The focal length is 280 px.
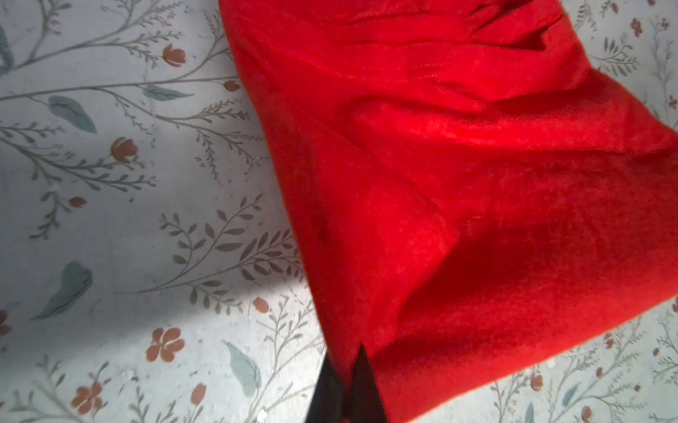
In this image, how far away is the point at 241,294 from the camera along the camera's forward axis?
15.5 cm

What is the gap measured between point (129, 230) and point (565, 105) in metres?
0.265

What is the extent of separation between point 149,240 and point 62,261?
0.036 m

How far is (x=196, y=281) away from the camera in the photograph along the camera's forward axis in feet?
0.490

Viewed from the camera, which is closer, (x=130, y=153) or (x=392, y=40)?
(x=130, y=153)

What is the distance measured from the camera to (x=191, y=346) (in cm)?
14.8

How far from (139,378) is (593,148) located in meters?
0.290

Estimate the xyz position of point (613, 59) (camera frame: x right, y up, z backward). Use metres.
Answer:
(0.251, 0.130, -0.246)

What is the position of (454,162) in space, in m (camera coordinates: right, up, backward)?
(0.068, 0.027, -0.163)

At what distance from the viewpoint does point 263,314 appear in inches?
6.22

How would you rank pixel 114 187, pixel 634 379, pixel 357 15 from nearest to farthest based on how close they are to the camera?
pixel 114 187 → pixel 357 15 → pixel 634 379

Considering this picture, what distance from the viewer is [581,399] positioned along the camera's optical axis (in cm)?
21.9

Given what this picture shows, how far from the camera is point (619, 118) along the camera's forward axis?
17.9 cm

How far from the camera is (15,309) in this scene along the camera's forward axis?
0.425 feet

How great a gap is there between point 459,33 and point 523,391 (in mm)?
237

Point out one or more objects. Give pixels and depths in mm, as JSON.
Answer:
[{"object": "bright red short-sleeved shirt", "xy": [463, 166], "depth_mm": 163}]

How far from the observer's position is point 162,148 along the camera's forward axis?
0.481 feet

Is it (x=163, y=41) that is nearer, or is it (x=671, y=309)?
(x=163, y=41)
